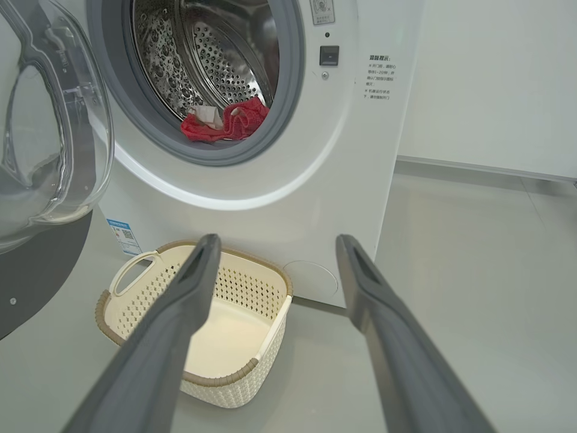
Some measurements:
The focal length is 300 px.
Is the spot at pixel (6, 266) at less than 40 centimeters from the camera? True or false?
true
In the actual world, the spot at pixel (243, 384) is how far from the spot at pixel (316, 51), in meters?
0.437 meters
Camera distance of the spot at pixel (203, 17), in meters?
0.701 meters
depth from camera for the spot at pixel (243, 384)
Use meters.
0.386 meters
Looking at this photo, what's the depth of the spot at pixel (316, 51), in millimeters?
360 millimeters
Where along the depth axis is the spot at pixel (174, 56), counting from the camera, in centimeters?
71.1 centimeters
